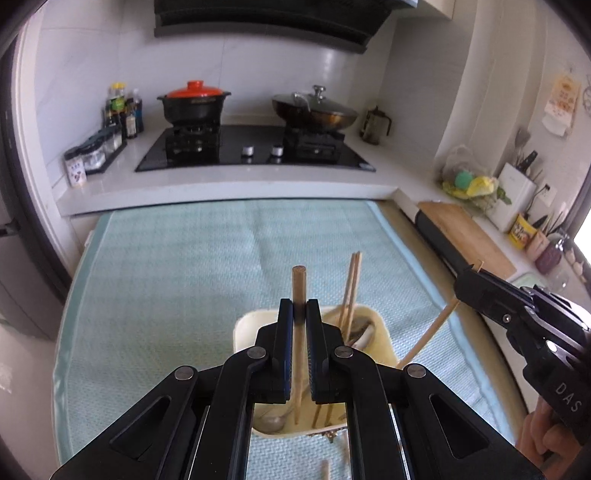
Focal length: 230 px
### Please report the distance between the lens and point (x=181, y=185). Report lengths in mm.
505

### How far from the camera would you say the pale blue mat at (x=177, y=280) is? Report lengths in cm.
37.9

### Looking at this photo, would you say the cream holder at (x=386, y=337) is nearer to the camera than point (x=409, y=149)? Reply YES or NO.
YES

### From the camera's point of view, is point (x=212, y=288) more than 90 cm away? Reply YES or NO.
NO

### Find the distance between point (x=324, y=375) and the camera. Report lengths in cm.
6.8

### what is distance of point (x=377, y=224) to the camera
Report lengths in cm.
61.0

